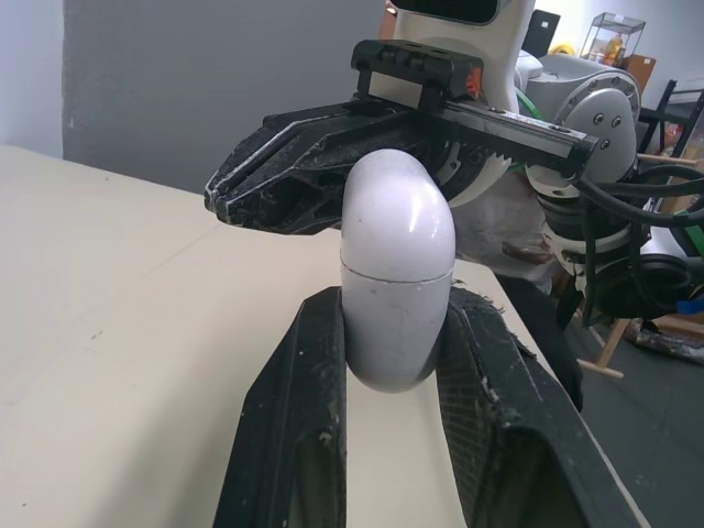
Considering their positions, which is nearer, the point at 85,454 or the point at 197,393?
the point at 85,454

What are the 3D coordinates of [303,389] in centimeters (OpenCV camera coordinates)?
(-0.7, 1.8, 6.3)

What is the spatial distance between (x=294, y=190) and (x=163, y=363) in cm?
22.6

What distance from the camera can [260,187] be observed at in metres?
0.091

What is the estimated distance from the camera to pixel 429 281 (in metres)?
0.073

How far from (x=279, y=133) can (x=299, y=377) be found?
0.063 metres

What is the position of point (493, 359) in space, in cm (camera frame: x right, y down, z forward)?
(2.1, 1.4, 6.6)

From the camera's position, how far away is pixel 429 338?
3.05 inches

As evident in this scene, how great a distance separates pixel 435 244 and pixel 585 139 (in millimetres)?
70

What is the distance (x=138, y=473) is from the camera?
0.206m

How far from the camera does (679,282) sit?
262 millimetres

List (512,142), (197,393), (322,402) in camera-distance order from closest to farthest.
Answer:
(322,402) < (512,142) < (197,393)

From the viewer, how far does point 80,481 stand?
0.641ft

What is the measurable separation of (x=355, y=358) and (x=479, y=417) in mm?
27

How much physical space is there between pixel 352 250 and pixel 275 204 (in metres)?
0.030

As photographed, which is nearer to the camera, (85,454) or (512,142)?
(512,142)

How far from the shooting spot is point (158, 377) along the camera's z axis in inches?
10.57

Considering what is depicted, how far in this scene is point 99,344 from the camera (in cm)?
28.4

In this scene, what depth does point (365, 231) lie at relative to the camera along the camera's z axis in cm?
7.4

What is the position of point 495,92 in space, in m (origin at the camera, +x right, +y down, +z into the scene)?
(0.049, -0.059, 0.149)

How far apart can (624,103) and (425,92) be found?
0.135 meters

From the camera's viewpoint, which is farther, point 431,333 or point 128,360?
point 128,360

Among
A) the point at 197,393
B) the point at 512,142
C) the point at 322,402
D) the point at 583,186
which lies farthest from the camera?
the point at 197,393
